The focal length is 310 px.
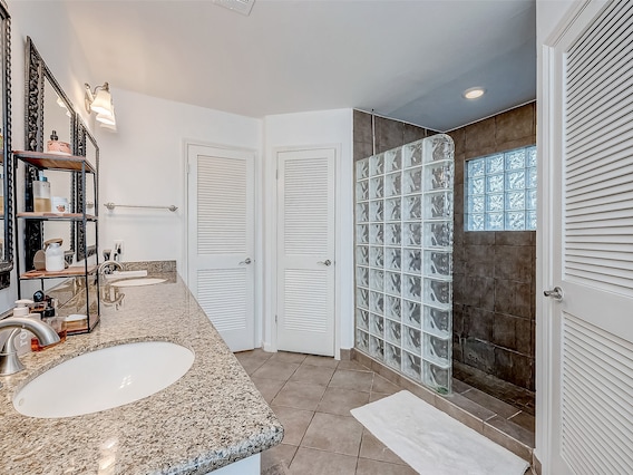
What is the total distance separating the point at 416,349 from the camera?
2.13m

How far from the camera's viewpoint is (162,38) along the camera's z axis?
178 cm

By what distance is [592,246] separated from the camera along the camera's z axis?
105 centimetres

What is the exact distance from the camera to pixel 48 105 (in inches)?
50.3

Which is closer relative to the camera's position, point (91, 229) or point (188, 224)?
point (91, 229)

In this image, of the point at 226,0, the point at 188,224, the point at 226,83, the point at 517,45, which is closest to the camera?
the point at 226,0

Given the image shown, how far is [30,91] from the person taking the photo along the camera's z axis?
112cm

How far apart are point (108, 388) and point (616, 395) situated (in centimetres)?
148

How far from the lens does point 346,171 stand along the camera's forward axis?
2785 mm

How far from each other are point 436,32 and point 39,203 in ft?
6.65

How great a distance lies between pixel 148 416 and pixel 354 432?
155cm

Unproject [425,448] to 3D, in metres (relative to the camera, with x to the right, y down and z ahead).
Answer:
(0.57, 1.11, 1.60)

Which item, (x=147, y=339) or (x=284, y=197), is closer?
(x=147, y=339)

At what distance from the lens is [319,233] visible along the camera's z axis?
9.26 feet

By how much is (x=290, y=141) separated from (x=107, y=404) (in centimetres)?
248

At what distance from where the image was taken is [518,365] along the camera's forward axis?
2.62 metres

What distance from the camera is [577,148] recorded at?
1.15 meters

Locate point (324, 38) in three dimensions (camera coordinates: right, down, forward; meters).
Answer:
(0.05, -1.16, 1.79)

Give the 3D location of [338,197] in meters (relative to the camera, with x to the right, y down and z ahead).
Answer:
(0.20, -0.36, 2.78)

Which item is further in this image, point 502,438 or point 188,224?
point 188,224

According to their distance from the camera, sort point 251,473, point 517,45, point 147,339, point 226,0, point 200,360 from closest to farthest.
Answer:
point 251,473 → point 200,360 → point 147,339 → point 226,0 → point 517,45

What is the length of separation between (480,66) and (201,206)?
7.92 ft

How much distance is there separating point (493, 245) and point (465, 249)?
0.31 m
